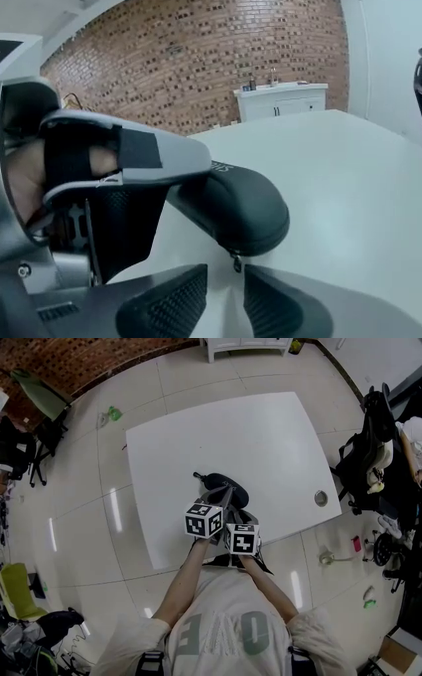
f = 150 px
Question: Let me know the depth of the spot at (209, 77). Use feet.
Answer: 5.7

Question: distance camera the spot at (170, 118)
Use feet.
Answer: 6.5

Question: Depth reading at the spot at (169, 82)? Use feet.
Answer: 5.8

Question: What's the depth to the spot at (199, 107)? Use feet.
Answer: 6.3

Question: what depth is the spot at (174, 70) at
Use feet.
Answer: 5.6

Question: The spot at (175, 80) — depth? Use feet.
Answer: 5.8

